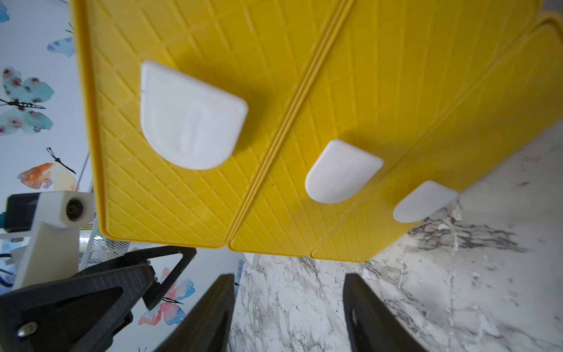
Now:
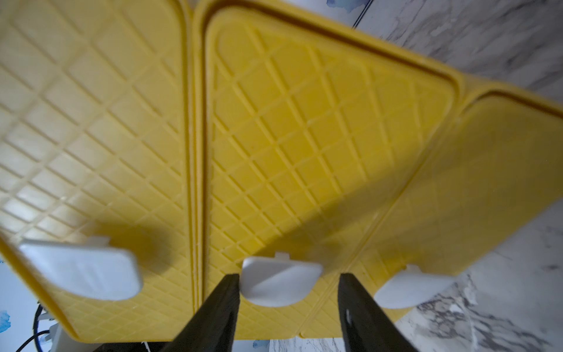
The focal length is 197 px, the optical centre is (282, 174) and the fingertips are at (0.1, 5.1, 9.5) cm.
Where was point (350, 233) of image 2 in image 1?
[406, 136]
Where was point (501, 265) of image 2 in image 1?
[485, 189]
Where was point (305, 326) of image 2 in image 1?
[320, 245]
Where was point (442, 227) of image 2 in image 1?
[465, 147]
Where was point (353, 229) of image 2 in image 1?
[410, 133]
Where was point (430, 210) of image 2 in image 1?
[465, 127]
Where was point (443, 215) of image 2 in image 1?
[471, 134]
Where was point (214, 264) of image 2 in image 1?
[284, 154]
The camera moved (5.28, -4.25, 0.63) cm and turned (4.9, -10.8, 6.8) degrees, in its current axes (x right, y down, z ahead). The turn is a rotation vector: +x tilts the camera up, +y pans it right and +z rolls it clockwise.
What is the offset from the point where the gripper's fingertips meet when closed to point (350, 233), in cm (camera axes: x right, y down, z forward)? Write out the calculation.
In image 1: (406, 136)
Lens distortion: small
Without the rotation = (406, 136) rotated by (-4.9, 10.8, -6.8) degrees = (457, 130)
Disparity in x = 457 - 350 = 107 px
Pixels from centre = 457 - 282 = 175 px
Depth = (focal length × move right - pixels from centre × move ahead) / disparity = (197 × 5.28 - 175 × 0.63) / 107 = (1040.16 - 110.25) / 107 = 929.91 / 107 = 8.7 cm
Right of the camera ≈ 3.0 cm
Down from the camera ≈ 2.4 cm
Offset = (right, down, depth) - fingertips = (3.0, 2.4, 8.7) - (0.1, 5.1, 9.5) = (2.9, -2.7, -0.8) cm
If I closed now, would that point be between the fingertips? no
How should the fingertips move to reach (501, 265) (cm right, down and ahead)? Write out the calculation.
In image 1: (485, 189)
Lens distortion: small
Without the rotation = (485, 189) rotated by (-4.9, 10.8, -6.8) degrees = (585, 179)
Disparity in y = 179 - 265 = -86 px
Pixels from centre = 179 - 174 = 5 px
Depth = (focal length × move down - pixels from centre × move ahead) / disparity = (197 × (-4.25) - 5 × 0.63) / (-86) = (-837.25 - 3.15) / (-86) = -840.4 / (-86) = 9.8 cm
Right of the camera ≈ 10.9 cm
Down from the camera ≈ 4.2 cm
Offset = (right, down, depth) - fingertips = (10.9, 4.2, 9.8) - (0.1, 5.1, 9.5) = (10.8, -0.9, 0.3) cm
If I closed now, would that point be between the fingertips? no
